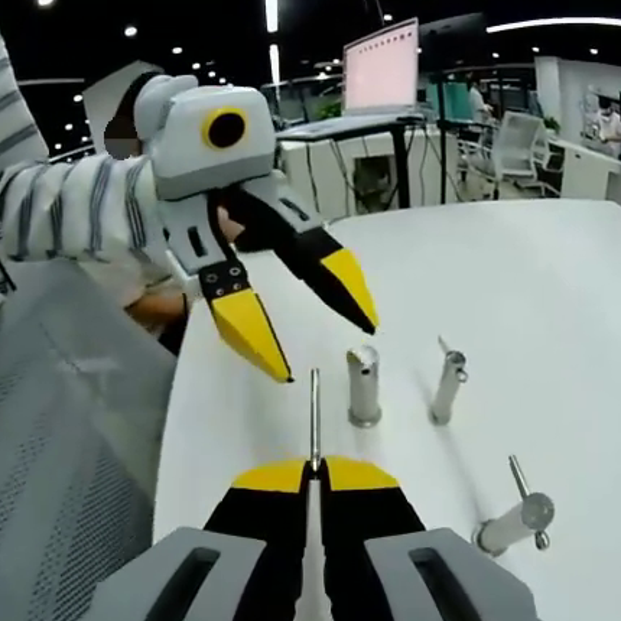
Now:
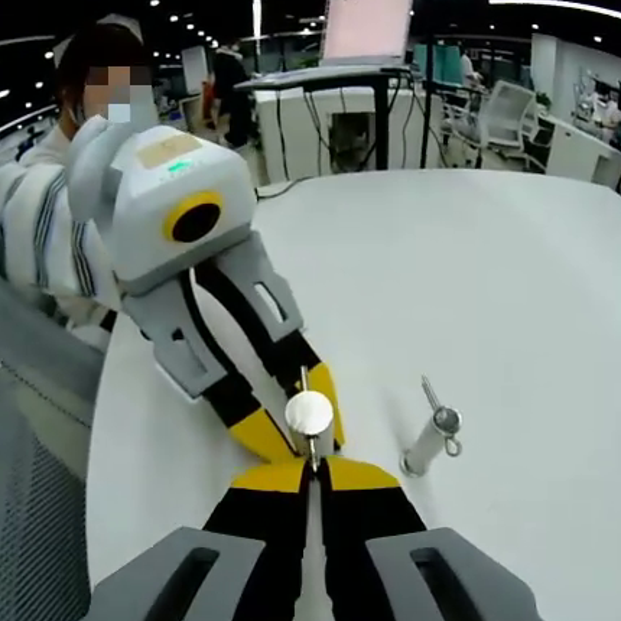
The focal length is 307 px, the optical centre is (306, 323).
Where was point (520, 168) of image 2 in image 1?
[535, 195]
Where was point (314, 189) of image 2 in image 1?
[342, 227]
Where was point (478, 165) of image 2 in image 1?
[496, 197]
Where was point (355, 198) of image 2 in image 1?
[383, 233]
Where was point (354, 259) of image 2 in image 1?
[384, 279]
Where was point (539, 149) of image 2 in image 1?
[552, 175]
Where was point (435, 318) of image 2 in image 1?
[450, 317]
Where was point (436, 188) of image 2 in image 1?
[450, 220]
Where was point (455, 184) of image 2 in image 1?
[467, 215]
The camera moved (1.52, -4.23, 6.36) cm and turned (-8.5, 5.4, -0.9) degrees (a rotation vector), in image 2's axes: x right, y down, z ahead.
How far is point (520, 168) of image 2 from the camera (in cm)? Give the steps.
Same point in image 1: (535, 195)
Lens distortion: too large to triangulate
Depth by eye ≈ 228.4 cm
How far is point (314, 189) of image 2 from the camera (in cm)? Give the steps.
Same point in image 1: (342, 227)
Lens distortion: too large to triangulate
Depth by eye ≈ 40.6 cm
